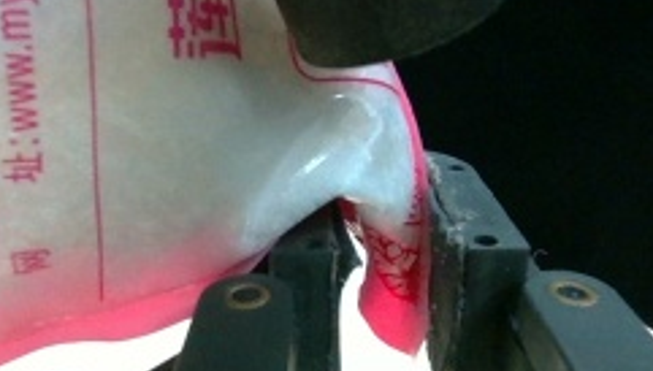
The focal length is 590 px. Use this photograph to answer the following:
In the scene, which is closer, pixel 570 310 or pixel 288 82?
pixel 570 310

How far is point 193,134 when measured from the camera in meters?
0.100

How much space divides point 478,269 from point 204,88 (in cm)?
4.6

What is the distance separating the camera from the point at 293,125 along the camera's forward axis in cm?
8.8

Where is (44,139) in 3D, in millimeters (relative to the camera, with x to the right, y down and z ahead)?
(-37, -6, 76)

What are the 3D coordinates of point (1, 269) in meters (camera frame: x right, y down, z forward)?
(-0.052, 0.013, 0.095)

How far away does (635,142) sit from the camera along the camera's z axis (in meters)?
0.294

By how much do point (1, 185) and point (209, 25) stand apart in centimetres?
4.2

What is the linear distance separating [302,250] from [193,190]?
2.9 cm

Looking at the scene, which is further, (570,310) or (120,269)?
(120,269)

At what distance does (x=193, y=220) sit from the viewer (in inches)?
3.94

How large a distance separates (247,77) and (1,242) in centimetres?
4.7

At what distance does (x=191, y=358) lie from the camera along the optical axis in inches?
2.47

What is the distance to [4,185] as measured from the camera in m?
0.090

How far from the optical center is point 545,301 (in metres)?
0.073

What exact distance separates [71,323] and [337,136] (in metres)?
0.048

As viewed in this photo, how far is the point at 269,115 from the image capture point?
90 millimetres

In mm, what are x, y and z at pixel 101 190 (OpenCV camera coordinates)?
(-37, 1, 96)

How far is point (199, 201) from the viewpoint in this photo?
0.339 ft

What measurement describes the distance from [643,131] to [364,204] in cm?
25.1
